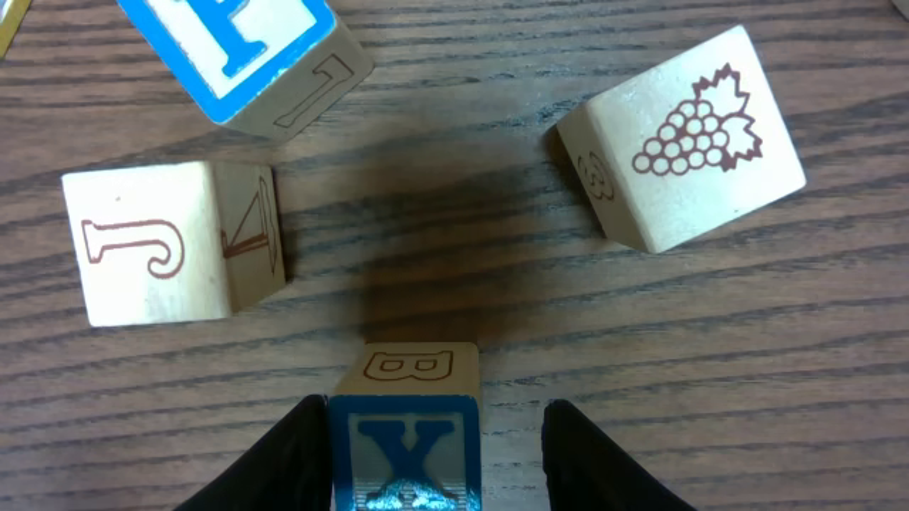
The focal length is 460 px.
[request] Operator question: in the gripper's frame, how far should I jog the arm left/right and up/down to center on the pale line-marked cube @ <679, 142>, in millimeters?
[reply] Move 40 millimeters right and 56 millimeters up.
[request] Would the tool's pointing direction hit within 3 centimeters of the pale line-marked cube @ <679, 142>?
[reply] No.
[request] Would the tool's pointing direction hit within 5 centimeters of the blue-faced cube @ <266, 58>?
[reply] No.
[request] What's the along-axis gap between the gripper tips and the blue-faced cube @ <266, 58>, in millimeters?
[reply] Roughly 15 millimeters.
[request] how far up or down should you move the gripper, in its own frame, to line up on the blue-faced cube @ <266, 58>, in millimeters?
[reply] Shift 69 millimeters up.
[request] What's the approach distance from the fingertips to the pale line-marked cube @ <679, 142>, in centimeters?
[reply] 0.9 centimeters along the approach axis.
